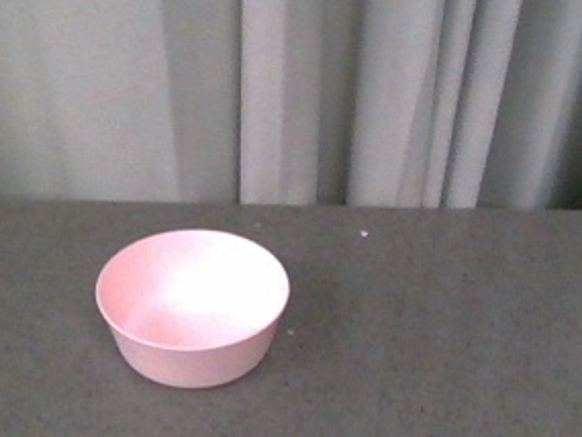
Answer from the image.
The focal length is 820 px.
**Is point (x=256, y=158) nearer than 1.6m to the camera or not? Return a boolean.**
true

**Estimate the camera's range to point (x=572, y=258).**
0.632m

